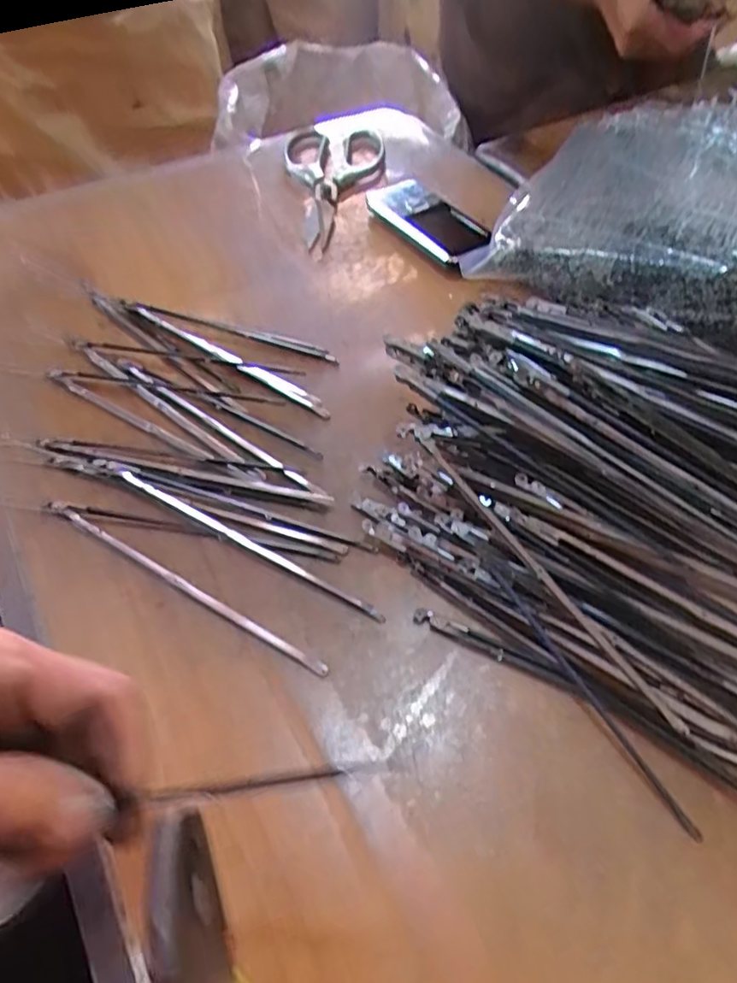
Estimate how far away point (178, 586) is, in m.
0.309
